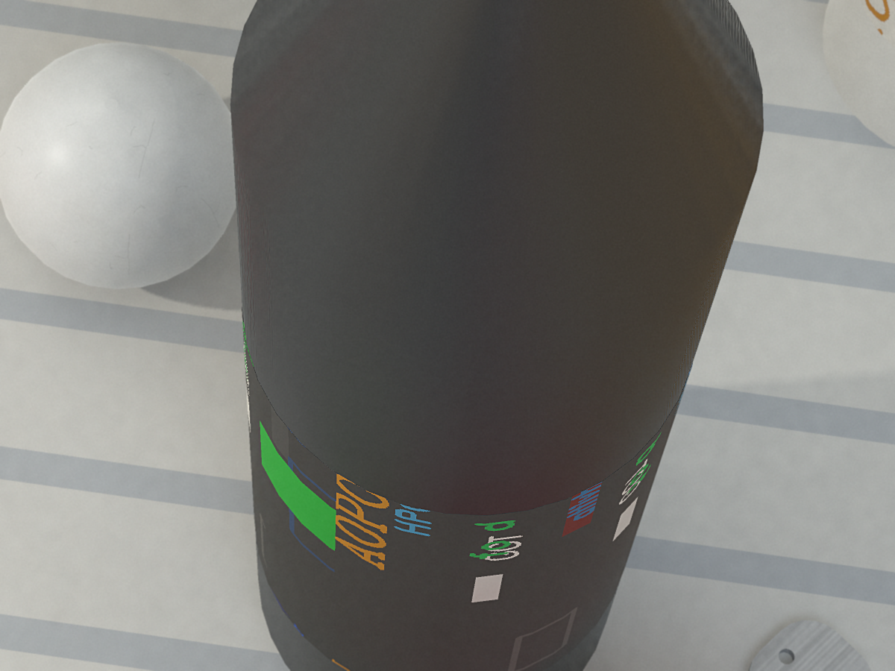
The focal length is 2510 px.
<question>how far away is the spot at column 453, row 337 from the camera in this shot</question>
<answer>The spot at column 453, row 337 appears at a camera distance of 15.6 in.</answer>
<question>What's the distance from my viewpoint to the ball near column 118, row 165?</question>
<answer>In camera coordinates, the ball near column 118, row 165 has a depth of 23.7 in.</answer>
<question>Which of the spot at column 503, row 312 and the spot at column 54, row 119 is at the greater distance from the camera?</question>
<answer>In terms of distance to the camera, between the spot at column 503, row 312 and the spot at column 54, row 119 the larger belongs to the spot at column 54, row 119.</answer>
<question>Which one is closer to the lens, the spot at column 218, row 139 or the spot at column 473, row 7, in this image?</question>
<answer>Out of the spot at column 218, row 139 and the spot at column 473, row 7, closest to the camera is the spot at column 473, row 7.</answer>
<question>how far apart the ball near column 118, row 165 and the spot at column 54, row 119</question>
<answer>Straight-line distance, the ball near column 118, row 165 to the spot at column 54, row 119: 0.8 in.</answer>
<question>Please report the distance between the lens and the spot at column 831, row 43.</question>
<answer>From the viewpoint of this photo, the spot at column 831, row 43 is 26.9 in away.</answer>
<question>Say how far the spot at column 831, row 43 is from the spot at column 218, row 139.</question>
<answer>Straight-line distance, the spot at column 831, row 43 to the spot at column 218, row 139: 7.0 in.</answer>
